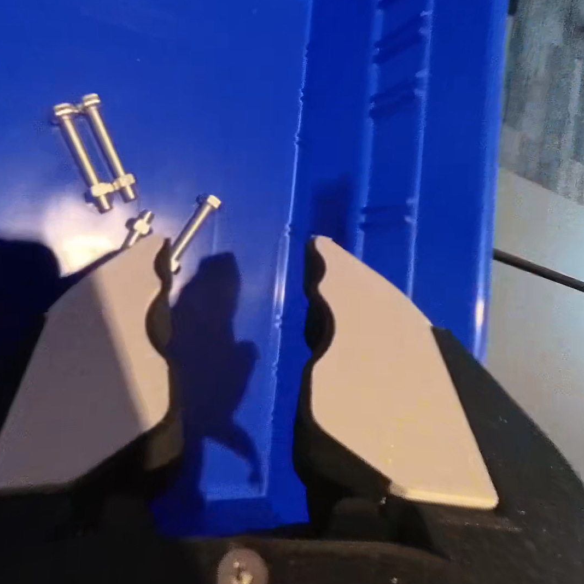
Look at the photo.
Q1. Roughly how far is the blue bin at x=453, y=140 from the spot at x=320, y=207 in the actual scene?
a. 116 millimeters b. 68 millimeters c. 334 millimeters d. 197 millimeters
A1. b

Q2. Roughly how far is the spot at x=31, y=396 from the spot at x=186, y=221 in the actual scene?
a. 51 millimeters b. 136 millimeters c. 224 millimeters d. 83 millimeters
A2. b

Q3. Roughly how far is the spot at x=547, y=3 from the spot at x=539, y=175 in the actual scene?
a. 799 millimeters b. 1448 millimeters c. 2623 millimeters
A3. a

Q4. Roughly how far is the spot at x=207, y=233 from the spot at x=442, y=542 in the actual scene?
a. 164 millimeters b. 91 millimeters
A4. a

